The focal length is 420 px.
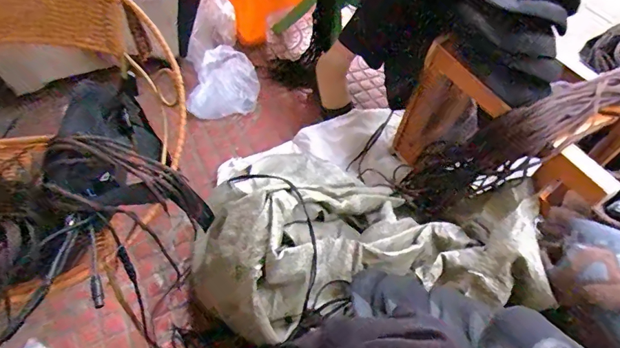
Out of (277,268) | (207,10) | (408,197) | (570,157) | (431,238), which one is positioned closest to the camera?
(277,268)

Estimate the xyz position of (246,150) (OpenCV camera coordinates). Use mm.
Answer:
(-170, -63, 1112)

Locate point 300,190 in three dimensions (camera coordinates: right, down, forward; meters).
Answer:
(-0.016, 0.025, 0.645)

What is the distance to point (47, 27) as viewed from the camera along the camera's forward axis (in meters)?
0.601

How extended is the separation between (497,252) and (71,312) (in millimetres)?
732

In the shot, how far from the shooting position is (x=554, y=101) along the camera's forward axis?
2.192 feet

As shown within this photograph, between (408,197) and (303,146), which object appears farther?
(303,146)

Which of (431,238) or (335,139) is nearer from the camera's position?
(431,238)

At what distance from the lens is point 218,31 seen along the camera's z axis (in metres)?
1.184

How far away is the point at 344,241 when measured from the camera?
2.290 ft

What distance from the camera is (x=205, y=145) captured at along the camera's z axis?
1.050m

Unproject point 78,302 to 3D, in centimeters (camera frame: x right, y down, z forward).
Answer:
(-41.5, 23.2, 74.6)

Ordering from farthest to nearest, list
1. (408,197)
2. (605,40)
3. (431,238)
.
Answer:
(605,40) > (408,197) > (431,238)

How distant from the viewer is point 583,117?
0.674 m

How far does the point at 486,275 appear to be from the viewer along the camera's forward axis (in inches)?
26.67

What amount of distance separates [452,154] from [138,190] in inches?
22.22

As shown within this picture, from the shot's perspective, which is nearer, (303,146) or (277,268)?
(277,268)

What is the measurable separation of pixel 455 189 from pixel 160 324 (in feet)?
1.972

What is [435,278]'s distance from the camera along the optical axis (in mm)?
717

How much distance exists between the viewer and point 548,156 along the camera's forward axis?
25.66 inches

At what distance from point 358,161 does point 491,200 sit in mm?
320

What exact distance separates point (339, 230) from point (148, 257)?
1.223 ft

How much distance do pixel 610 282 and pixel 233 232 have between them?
1.708ft
